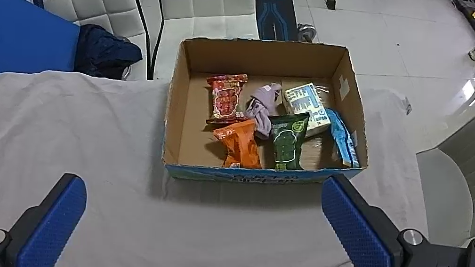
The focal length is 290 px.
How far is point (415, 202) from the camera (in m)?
0.425
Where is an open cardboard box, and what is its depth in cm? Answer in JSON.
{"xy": [181, 96], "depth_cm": 54.7}
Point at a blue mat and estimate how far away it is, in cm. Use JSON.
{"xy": [17, 35], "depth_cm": 76.7}
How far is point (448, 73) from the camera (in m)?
1.410
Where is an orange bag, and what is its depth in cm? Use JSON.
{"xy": [238, 145], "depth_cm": 48.1}
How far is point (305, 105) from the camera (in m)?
0.508
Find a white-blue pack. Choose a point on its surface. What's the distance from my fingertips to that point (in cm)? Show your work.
Where the fingertips would meet: pixel (202, 165), depth ≈ 13.1 cm
White-blue pack: pixel (306, 101), depth ≈ 51.1 cm
Ahead = object depth - fingertip depth = 51.1 - 13.1 = 38.0 cm
Right of the fingertips ≈ 19.3 cm
Down from the fingertips ≈ -1.5 cm
Straight-line distance = √(ahead² + right² + down²) = √(38.0² + 19.3² + (-1.5)²) = 42.6 cm
